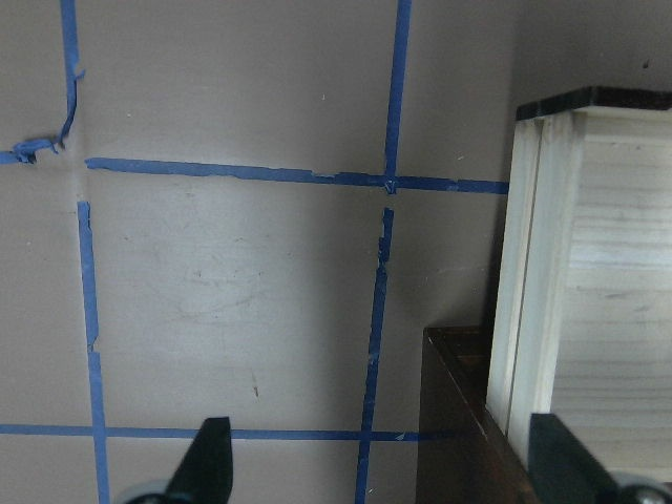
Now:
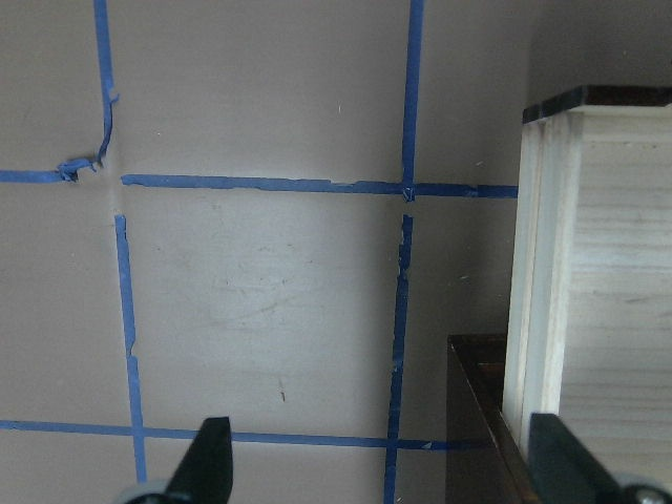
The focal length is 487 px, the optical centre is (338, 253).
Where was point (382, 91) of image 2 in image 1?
[367, 81]
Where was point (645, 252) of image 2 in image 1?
[625, 249]
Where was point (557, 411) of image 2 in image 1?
[549, 405]
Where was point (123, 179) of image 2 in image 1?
[88, 162]
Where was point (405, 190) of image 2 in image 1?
[387, 183]
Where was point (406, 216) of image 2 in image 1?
[387, 209]
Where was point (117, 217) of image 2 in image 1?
[80, 204]
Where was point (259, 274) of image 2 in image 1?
[235, 266]
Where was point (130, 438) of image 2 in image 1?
[90, 438]
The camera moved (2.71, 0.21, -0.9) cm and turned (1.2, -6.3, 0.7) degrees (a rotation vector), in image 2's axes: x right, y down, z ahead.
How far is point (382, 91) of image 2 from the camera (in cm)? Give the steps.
Same point in image 1: (367, 81)
Lens distortion: small
With the camera's turn undone = (367, 81) rotated by (-1.2, 6.3, -0.7) degrees = (419, 90)
Shift in x = 419 - 382 = 37 px
Pixels from centre = 419 - 338 = 81 px
Depth = (focal length · move right - pixels from centre · move ahead) / shift = (487 · 2.71 - 81 · (-0.9)) / 37 = (1319.77 - (-72.9)) / 37 = 1392.67 / 37 = 37.6 cm
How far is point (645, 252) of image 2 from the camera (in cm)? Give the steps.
Same point in image 1: (625, 249)
Lens distortion: small
With the camera's turn undone = (625, 249) rotated by (-1.2, 6.3, -0.7) degrees = (702, 255)
Shift in x = 702 - 645 = 57 px
Pixels from centre = 702 - 338 = 364 px
Depth = (focal length · move right - pixels from centre · move ahead) / shift = (487 · 2.71 - 364 · (-0.9)) / 57 = (1319.77 - (-327.6)) / 57 = 1647.37 / 57 = 28.9 cm
